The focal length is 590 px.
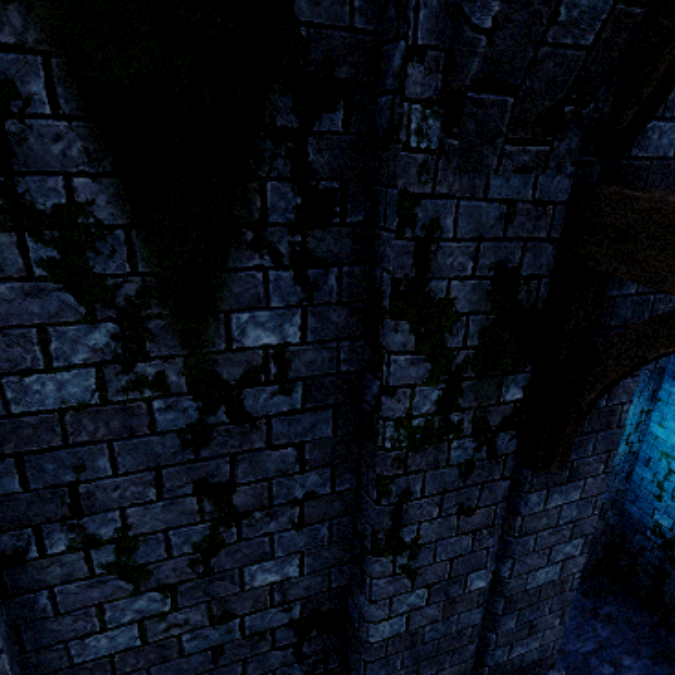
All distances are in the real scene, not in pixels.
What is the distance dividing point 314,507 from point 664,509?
7.89 meters

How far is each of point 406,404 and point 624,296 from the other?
59.4 inches

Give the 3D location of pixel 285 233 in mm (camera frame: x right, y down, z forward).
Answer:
(-226, -449, 2827)

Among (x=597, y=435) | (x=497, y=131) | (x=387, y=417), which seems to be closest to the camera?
(x=497, y=131)

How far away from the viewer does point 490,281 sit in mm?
3011

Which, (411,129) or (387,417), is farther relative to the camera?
(387,417)

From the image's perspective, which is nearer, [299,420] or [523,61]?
[523,61]

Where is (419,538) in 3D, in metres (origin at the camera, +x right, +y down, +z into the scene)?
(0.51, 1.25, 3.43)

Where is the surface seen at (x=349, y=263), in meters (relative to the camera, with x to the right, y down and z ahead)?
(0.07, -0.34, 3.00)

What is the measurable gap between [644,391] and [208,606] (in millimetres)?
7632

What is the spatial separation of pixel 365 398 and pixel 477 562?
1.51 metres

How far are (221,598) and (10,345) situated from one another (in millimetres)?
1840

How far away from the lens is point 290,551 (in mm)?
3445

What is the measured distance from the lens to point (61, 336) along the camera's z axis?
102 inches

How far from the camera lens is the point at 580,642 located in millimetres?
8466

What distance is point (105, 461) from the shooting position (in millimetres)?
2824

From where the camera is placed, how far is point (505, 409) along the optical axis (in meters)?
3.36

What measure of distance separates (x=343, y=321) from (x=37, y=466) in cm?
159

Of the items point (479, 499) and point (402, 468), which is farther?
point (479, 499)

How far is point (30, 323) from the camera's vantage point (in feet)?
8.29

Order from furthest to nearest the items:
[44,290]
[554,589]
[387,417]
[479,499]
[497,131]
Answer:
[554,589] → [479,499] → [387,417] → [497,131] → [44,290]

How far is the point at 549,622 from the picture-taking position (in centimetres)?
436

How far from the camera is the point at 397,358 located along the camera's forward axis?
2.94 meters
